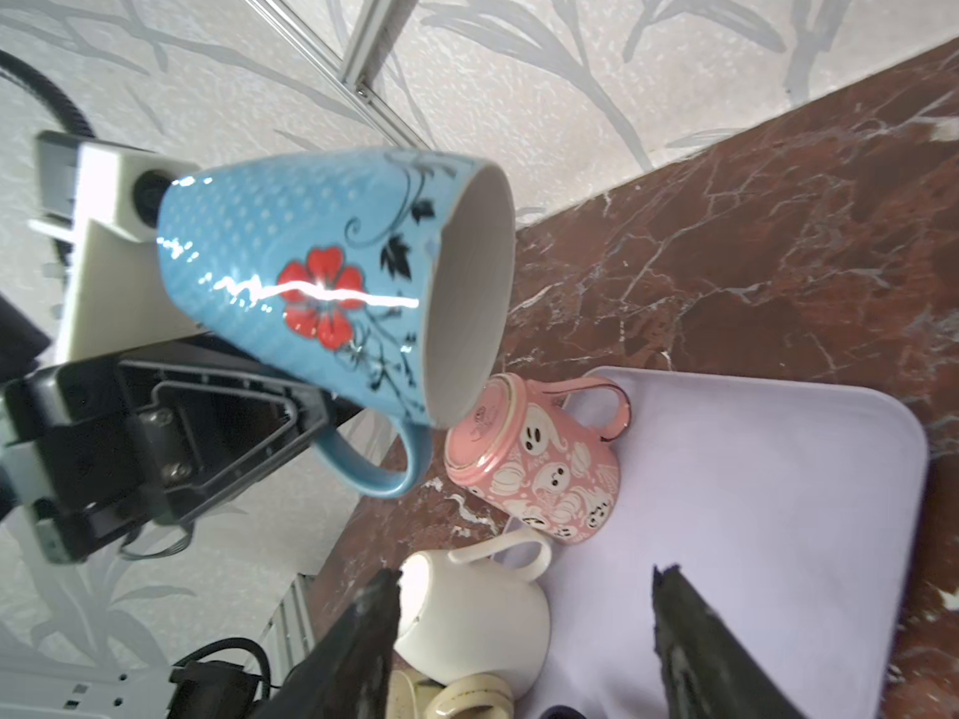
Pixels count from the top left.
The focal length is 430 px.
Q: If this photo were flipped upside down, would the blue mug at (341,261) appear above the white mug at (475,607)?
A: No
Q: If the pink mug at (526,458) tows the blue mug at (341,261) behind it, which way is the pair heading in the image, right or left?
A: Right
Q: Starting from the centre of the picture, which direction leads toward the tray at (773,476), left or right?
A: Right
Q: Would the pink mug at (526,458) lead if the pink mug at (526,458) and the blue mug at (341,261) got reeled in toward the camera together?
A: No
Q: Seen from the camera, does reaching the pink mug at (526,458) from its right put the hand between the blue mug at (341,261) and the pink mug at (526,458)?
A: No
